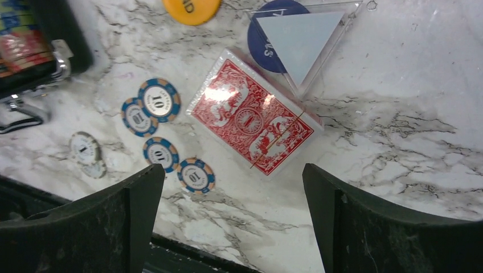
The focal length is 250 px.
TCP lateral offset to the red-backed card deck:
right by 0.9 centimeters
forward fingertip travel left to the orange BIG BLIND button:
10.5 centimeters
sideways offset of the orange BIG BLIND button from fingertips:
left by 3.3 centimeters
